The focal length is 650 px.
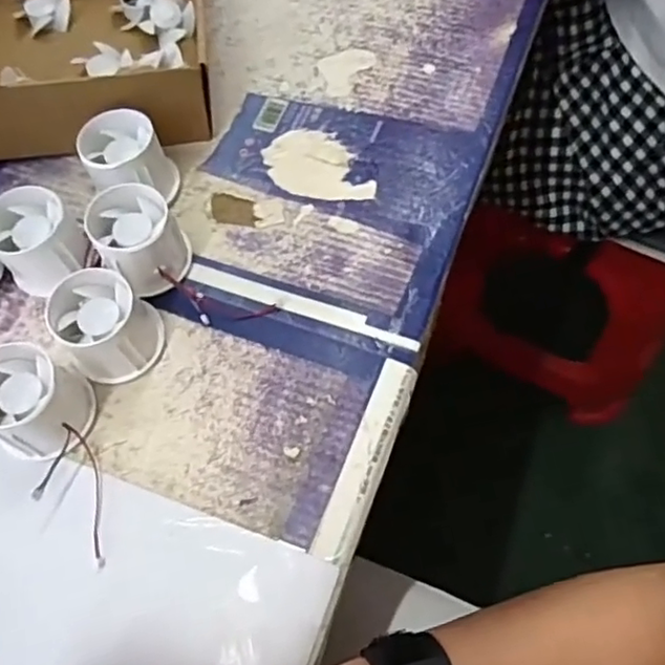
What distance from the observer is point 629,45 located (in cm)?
61.5

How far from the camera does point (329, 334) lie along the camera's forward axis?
0.403 metres

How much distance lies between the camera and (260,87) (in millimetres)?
507

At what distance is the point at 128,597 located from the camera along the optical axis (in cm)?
34.8

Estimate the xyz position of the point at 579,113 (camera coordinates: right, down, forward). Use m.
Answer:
(0.244, -0.216, 0.637)

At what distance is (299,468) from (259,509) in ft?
0.103

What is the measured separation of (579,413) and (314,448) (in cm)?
79.4

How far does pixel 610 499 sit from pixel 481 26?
0.795 metres

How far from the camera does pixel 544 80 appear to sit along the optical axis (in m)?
0.649

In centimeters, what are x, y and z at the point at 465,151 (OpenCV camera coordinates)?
(9.4, -12.9, 46.0)

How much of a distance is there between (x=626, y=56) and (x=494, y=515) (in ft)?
2.216

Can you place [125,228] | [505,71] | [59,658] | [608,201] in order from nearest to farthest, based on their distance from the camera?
1. [59,658]
2. [125,228]
3. [505,71]
4. [608,201]

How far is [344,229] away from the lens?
439mm

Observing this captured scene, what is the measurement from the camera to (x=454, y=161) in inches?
18.02

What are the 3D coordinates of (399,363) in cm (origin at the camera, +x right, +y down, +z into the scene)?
(4.1, 1.9, 39.3)

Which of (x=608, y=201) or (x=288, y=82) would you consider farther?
(x=608, y=201)

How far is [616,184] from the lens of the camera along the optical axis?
2.115 feet

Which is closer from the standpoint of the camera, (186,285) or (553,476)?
(186,285)

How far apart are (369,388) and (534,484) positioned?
746 mm

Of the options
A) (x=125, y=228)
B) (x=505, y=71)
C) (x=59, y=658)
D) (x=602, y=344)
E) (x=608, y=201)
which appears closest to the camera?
(x=59, y=658)

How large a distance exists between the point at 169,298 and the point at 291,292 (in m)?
0.079

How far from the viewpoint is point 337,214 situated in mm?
445

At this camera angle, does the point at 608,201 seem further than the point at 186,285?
Yes
